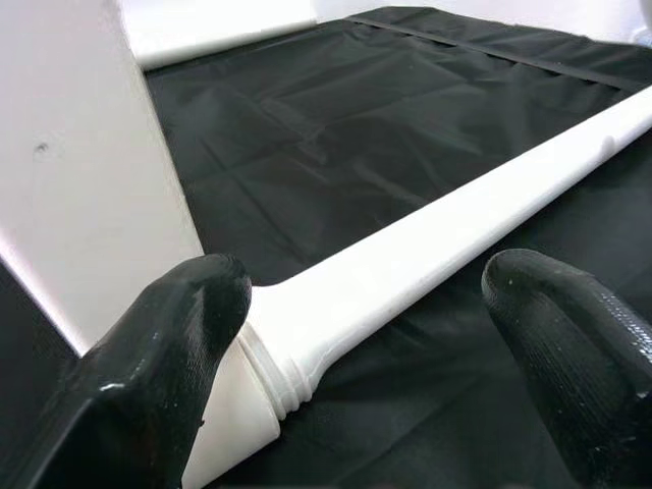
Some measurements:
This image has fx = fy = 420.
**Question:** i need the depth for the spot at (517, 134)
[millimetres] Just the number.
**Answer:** 303

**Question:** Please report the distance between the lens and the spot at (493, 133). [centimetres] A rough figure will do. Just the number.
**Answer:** 31

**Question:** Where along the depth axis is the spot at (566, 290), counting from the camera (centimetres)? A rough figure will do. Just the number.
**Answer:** 7

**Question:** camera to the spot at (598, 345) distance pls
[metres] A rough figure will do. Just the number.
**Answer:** 0.06

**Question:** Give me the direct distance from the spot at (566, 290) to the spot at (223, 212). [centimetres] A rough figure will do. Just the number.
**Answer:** 22

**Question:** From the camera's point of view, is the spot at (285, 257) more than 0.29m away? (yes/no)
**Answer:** no

